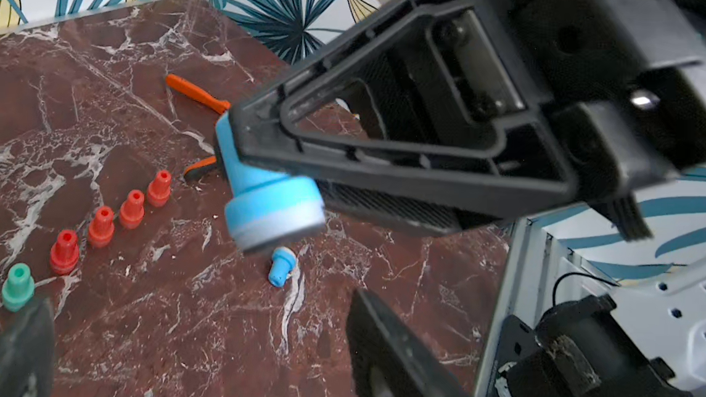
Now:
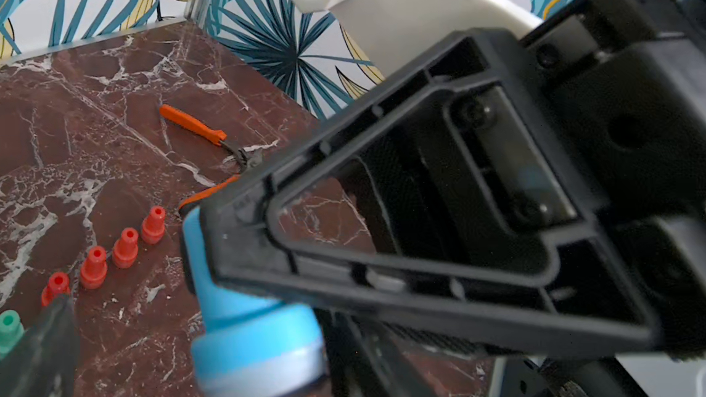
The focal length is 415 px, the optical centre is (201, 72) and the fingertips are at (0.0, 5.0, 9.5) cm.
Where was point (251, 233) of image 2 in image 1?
[268, 126]
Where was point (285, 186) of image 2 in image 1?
[294, 92]
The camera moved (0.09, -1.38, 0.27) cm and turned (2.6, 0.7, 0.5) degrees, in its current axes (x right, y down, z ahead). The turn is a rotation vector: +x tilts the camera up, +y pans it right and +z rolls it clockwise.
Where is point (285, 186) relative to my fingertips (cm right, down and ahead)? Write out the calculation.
Match in image 1: (294, 92)
Lens distortion: small, but non-square pixels can throw off triangulation
Estimated depth ≈ 8.8 cm
Right of the camera = (x − centre x) × depth / focal length = (285 − 201) × 8.8 / 415 = 1.8 cm
Down from the camera = (y − centre y) × depth / focal length = (186 − 72) × 8.8 / 415 = 2.4 cm
From the fingertips = (right, down, depth) − fingertips = (1.8, 2.4, 8.8) − (0.0, 5.0, 9.5) = (1.8, -2.6, -0.7) cm
Between the fingers? no
